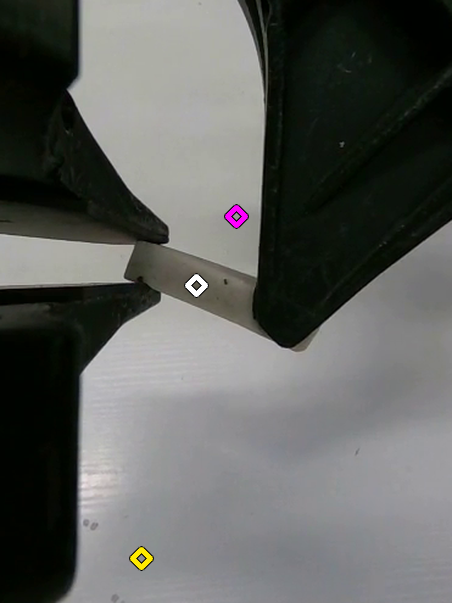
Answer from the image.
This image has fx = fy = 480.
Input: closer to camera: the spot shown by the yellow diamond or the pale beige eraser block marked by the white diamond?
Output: The pale beige eraser block marked by the white diamond
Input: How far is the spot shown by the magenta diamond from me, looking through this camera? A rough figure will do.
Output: Approx. 363 mm
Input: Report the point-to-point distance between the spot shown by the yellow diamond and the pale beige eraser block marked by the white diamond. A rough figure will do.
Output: Approx. 209 mm
